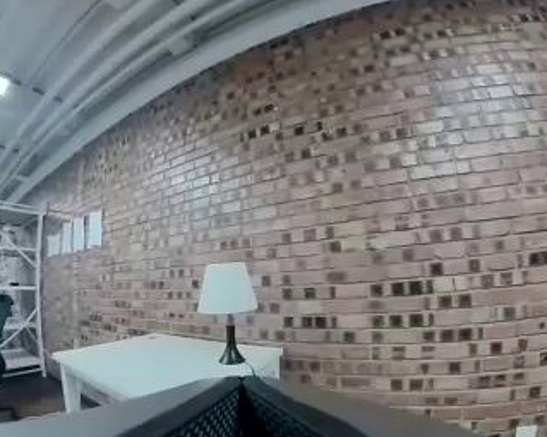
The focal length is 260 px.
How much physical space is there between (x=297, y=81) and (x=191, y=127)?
67.0 cm

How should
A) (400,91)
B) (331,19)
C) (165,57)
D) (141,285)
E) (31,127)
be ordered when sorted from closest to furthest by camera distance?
(400,91) → (331,19) → (141,285) → (165,57) → (31,127)

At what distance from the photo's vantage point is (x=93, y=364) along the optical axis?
2.376ft

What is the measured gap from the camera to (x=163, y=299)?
1334 millimetres

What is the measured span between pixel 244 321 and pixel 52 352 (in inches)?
96.41

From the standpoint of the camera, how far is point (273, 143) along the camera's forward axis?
1233mm

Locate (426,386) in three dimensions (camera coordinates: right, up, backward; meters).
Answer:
(0.586, -0.599, -0.781)

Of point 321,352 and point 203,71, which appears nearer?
point 321,352

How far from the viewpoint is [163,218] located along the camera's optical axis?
144.1 cm

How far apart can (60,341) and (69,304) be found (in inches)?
18.83

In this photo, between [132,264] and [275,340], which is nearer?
[275,340]

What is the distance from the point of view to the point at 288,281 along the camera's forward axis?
3.528ft

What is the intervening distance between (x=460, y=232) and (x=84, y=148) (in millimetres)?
2866

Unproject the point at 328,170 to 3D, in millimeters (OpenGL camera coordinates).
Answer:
(233, 205, -1100)

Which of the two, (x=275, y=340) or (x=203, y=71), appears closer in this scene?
(x=275, y=340)

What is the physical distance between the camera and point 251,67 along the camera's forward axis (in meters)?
1.390

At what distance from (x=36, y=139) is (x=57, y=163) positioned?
37.4 centimetres

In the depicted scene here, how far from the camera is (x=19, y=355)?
6.392ft

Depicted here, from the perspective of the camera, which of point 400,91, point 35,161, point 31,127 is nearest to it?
point 400,91

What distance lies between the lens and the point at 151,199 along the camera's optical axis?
1.515 meters

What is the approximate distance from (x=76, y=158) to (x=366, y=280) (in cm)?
274.7

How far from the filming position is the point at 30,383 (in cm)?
163.7

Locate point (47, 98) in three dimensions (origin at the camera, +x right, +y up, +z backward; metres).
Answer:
(-1.836, 1.078, -1.620)
